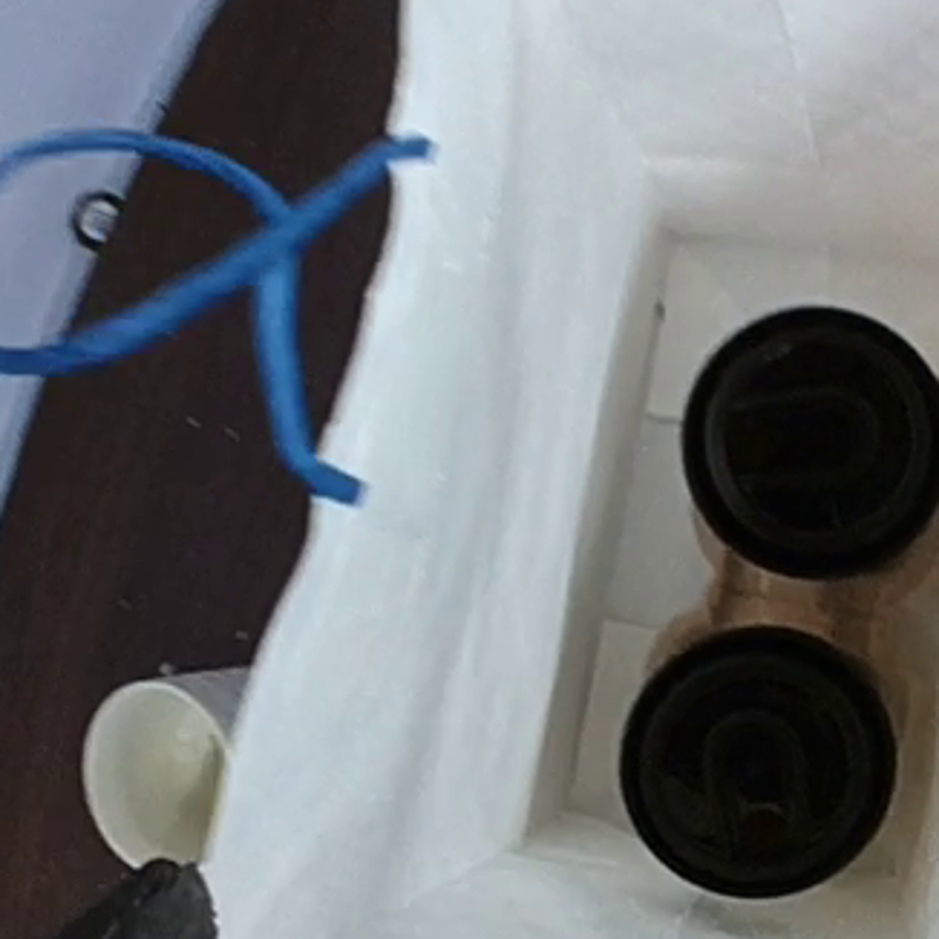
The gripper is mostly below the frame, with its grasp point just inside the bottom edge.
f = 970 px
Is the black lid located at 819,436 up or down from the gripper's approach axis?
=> down
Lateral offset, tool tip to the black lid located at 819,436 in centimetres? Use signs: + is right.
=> +7.4
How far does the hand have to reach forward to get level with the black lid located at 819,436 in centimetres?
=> 20.7
